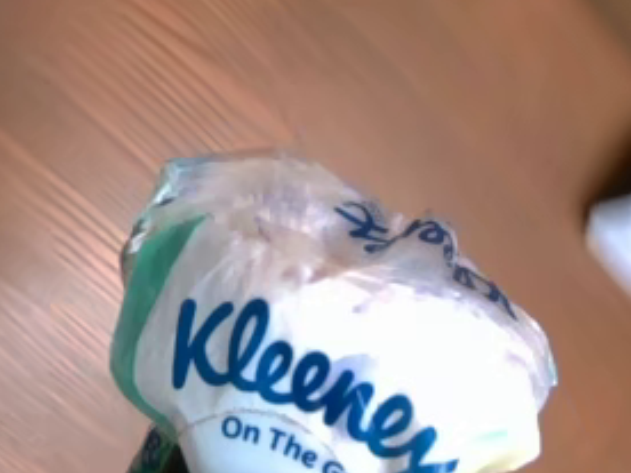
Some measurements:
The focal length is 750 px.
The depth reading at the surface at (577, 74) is 59.0 centimeters.
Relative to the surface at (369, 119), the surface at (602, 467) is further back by 9.0 centimeters.
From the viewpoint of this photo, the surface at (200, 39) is 46.1 centimeters away.
